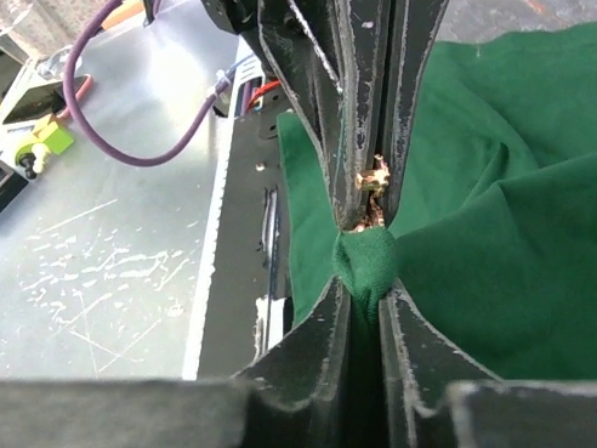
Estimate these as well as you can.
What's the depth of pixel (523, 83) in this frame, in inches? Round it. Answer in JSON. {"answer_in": 14}
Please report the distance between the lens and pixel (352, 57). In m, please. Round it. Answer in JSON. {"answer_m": 0.13}
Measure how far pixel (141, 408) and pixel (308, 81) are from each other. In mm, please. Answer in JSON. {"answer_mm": 142}
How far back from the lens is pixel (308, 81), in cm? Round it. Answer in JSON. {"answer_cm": 17}
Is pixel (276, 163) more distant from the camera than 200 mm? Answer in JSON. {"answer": true}
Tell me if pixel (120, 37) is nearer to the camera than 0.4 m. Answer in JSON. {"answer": false}
